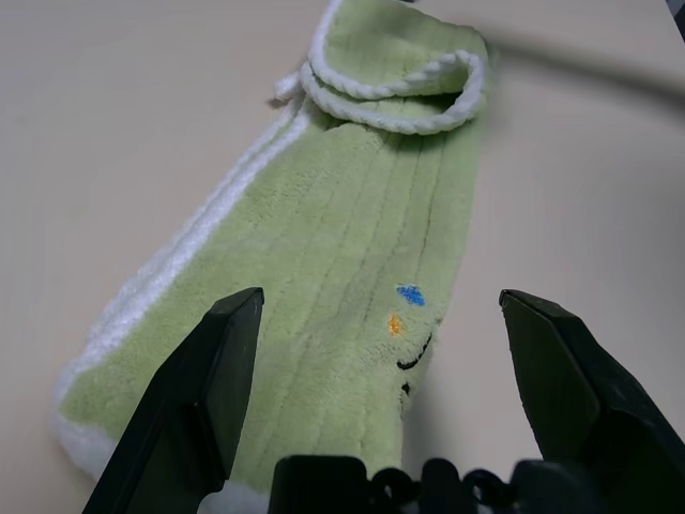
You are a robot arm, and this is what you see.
What's the depth of pixel 500,41 in this frame?
A) 394 mm
B) 224 mm
A)
Depth-wise, which is further back, pixel 170,100 or pixel 579,422?
A) pixel 579,422
B) pixel 170,100
B)
Tell me the distance from the camera to pixel 538,283.
A) 56 mm
B) 107 mm
C) 207 mm
C)
